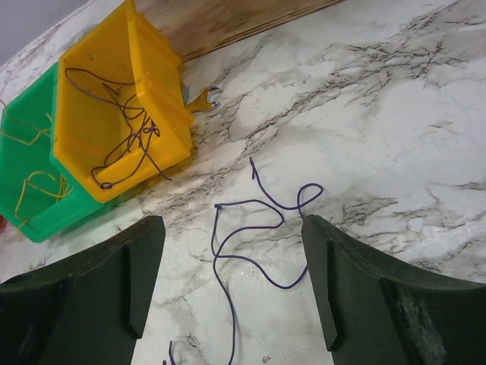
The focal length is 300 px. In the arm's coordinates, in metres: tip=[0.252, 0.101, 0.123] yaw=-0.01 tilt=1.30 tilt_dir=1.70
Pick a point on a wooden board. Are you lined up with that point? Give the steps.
Wooden board: pixel (200, 26)
Spot straight below the gripper: (300, 255)
Offset right in the image ≈ -0.097 m
Offset up in the image ≈ 0.284 m
Image right, in the arm's axes = (cos(yaw), sin(yaw)) = (cos(-0.01), sin(-0.01)) = (1.000, -0.010)
Image up, in the arm's axes = (-sin(yaw), cos(yaw)) = (0.010, 1.000)
Move = offset right · image right + offset up · image up = -0.097 · (1.000, -0.010) + 0.284 · (0.010, 1.000) = (-0.094, 0.285) m
Goal = tip + move = (0.252, 0.101) + (-0.094, 0.285) = (0.158, 0.386) m
Distance to move = √((-0.094)² + 0.285²) = 0.300 m
Lined up (within 0.02 m)? 0.300 ≥ 0.02, so no
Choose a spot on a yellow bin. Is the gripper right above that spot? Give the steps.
Yellow bin: pixel (99, 125)
Spot straight below the gripper: (300, 255)
Offset right in the image ≈ -0.212 m
Offset up in the image ≈ 0.158 m
Image right, in the arm's axes = (cos(yaw), sin(yaw)) = (cos(-0.01), sin(-0.01)) = (1.000, -0.010)
Image up, in the arm's axes = (-sin(yaw), cos(yaw)) = (0.010, 1.000)
Move = offset right · image right + offset up · image up = -0.212 · (1.000, -0.010) + 0.158 · (0.010, 1.000) = (-0.210, 0.160) m
Goal = tip + move = (0.252, 0.101) + (-0.210, 0.160) = (0.042, 0.261) m
Distance to move = √((-0.210)² + 0.160²) = 0.264 m
Lined up (within 0.02 m)? 0.264 ≥ 0.02, so no
